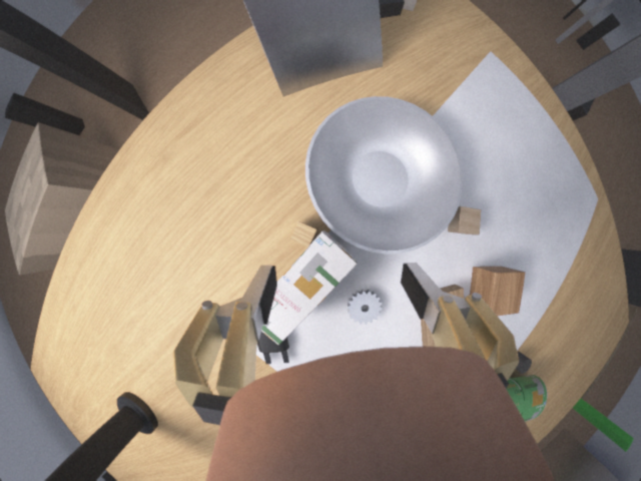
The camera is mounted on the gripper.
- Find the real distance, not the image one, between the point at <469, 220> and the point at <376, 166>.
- 116 millimetres
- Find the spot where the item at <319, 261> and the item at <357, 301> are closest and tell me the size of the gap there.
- 31 millimetres
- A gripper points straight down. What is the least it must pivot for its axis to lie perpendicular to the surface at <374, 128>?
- 41°
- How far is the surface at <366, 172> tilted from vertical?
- 90°
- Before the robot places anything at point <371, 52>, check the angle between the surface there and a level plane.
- 65°
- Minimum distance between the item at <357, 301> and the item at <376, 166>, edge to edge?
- 53 millimetres
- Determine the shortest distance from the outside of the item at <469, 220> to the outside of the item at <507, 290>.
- 39 millimetres
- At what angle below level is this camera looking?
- 86°
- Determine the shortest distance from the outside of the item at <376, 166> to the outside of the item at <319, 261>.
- 5 millimetres
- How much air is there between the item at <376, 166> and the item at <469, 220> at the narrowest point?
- 16 millimetres
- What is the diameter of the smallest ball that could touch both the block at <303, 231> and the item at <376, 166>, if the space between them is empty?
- 20 millimetres
